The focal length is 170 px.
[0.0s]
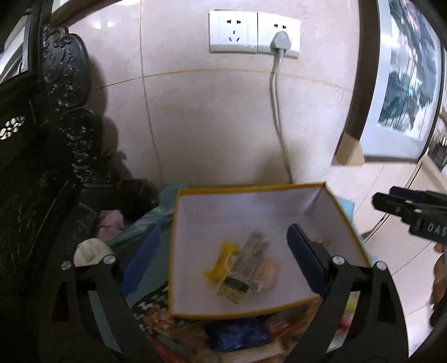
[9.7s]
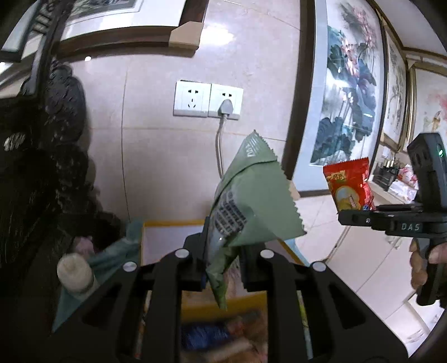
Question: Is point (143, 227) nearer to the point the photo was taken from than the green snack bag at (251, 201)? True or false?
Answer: false

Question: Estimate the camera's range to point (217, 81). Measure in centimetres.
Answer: about 37.8 cm

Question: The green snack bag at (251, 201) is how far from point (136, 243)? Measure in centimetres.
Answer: about 44.6 cm

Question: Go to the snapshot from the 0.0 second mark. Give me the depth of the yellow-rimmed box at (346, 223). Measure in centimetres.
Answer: about 25.9 cm

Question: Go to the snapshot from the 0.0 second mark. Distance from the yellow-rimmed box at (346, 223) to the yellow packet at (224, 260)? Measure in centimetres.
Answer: about 24.8 cm

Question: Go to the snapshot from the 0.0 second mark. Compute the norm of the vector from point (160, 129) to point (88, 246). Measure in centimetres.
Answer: about 27.5 cm

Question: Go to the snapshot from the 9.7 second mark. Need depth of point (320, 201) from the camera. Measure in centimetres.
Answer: about 69.1 cm

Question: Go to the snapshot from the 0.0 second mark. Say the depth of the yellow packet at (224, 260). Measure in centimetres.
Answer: about 29.1 cm

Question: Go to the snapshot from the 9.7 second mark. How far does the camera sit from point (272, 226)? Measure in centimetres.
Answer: about 6.2 cm

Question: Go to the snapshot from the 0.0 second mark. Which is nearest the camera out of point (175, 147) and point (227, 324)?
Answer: point (227, 324)

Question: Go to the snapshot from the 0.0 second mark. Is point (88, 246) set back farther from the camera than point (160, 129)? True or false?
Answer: false

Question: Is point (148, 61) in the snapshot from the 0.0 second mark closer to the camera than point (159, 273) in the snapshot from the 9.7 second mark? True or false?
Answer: false

